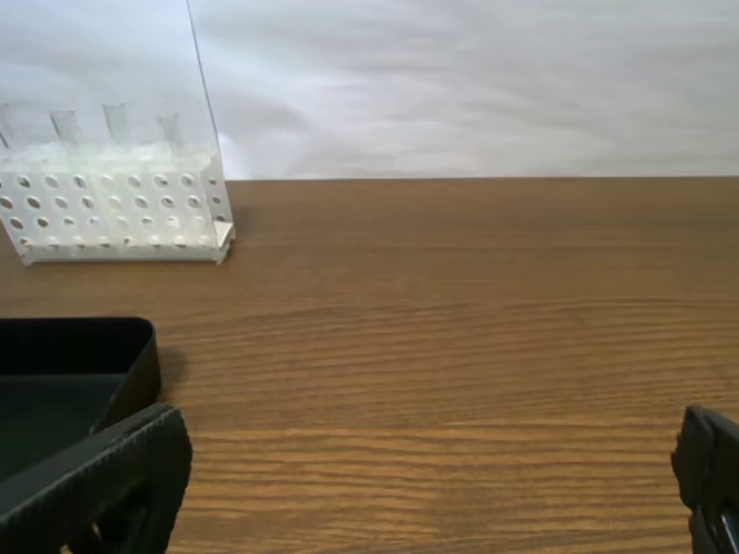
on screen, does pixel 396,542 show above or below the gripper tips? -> below
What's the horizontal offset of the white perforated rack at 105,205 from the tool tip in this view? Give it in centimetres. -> left: 30 centimeters
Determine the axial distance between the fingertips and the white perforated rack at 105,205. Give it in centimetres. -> 30 centimeters
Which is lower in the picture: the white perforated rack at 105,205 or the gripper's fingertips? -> the gripper's fingertips
